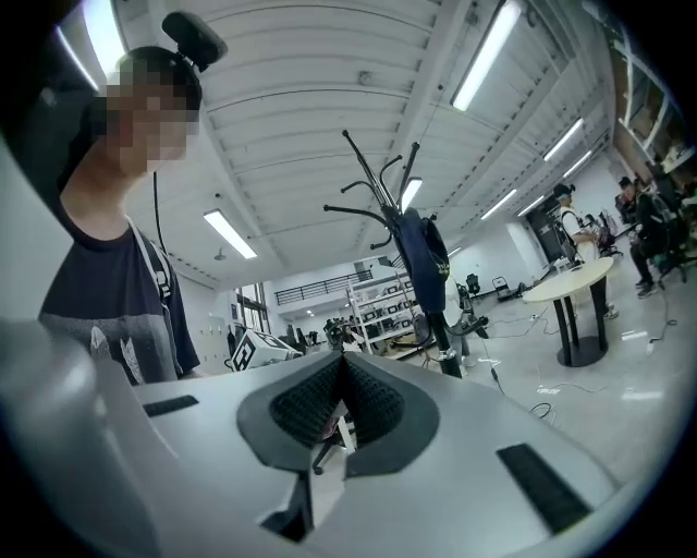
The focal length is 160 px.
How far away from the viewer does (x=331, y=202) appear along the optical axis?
2.416 metres

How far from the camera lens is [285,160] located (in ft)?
5.082

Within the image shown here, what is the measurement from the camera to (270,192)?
1886 mm

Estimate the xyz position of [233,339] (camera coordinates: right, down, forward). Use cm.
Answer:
(-282.7, 164.8, 354.2)

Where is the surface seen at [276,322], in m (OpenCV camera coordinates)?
(-2.000, 1.376, 4.449)

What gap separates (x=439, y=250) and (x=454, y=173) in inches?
120.29

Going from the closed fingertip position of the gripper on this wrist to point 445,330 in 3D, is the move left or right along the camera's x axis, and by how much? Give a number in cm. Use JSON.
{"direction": "right", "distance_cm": 27.8}

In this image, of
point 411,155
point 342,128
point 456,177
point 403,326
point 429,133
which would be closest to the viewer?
point 411,155

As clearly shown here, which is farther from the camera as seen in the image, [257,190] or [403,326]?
[403,326]

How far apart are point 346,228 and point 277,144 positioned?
2.045 meters

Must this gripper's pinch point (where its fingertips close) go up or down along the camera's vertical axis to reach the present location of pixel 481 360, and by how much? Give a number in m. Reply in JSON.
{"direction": "down", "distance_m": 1.226}

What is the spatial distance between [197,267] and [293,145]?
311.7cm

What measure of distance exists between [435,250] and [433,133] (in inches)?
88.25

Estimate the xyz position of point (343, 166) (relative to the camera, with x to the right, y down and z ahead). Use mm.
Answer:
(-22, -1354, 1845)

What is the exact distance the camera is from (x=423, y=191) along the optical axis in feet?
8.600

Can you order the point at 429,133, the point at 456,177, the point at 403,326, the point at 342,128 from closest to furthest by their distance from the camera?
1. the point at 342,128
2. the point at 429,133
3. the point at 456,177
4. the point at 403,326

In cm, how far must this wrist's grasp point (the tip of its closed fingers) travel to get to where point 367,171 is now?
61.0

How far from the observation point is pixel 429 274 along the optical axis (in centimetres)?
36.2

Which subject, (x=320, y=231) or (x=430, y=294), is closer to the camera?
(x=430, y=294)

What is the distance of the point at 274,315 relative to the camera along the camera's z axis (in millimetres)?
4471

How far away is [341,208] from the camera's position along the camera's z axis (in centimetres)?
53.2

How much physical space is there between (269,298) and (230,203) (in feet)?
11.043

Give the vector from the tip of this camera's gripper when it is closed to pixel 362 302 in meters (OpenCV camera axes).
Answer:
(0.360, 0.542, 3.340)

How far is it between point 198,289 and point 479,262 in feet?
24.867

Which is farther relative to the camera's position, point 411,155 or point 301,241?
point 301,241

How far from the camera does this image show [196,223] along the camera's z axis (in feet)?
5.993

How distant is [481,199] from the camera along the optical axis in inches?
127.36
